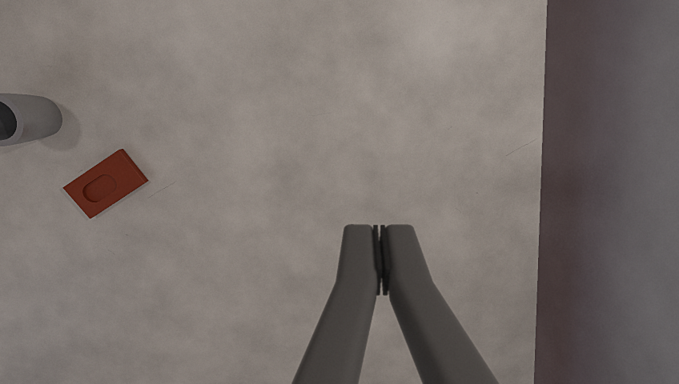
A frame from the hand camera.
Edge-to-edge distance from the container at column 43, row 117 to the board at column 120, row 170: 0.043 m
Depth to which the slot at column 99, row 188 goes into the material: 0.004 m
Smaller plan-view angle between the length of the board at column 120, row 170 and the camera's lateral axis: 32°
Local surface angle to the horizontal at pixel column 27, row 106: 88°
